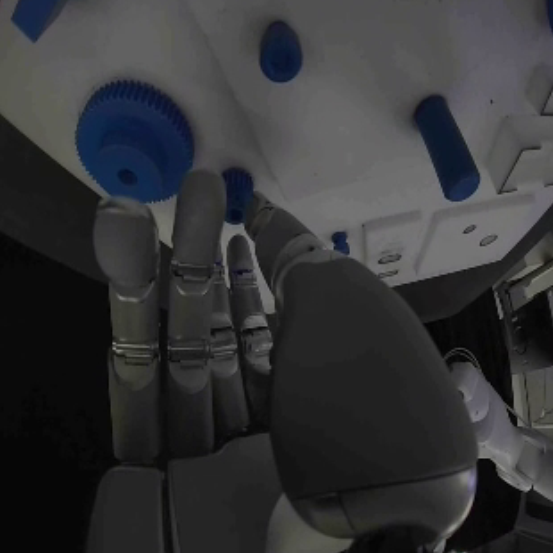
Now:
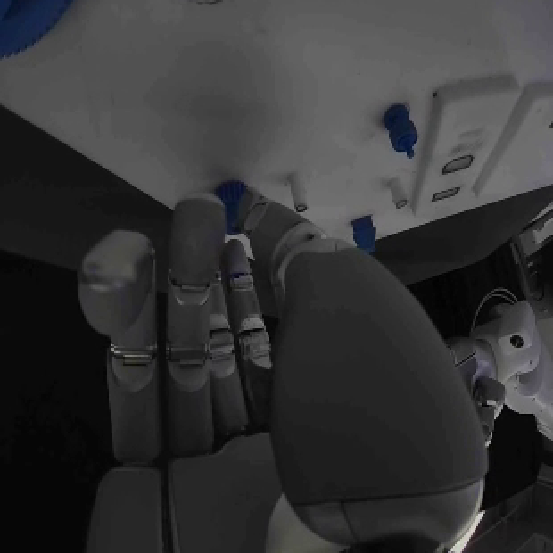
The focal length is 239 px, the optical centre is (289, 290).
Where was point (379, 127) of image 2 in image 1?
[329, 241]
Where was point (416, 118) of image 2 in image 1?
[353, 236]
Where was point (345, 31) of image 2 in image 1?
[302, 207]
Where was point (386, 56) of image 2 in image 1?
[327, 214]
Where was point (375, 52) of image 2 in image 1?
[320, 213]
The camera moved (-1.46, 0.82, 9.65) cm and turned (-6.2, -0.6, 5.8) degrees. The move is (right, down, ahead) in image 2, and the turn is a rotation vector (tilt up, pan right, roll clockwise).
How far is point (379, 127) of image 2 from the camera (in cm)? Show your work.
Same point in image 1: (329, 241)
Lens distortion: too large to triangulate
Estimated depth ~ 11.1 cm
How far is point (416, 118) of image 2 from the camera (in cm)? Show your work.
Same point in image 1: (353, 236)
Lens distortion: too large to triangulate
Estimated depth ~ 10.7 cm
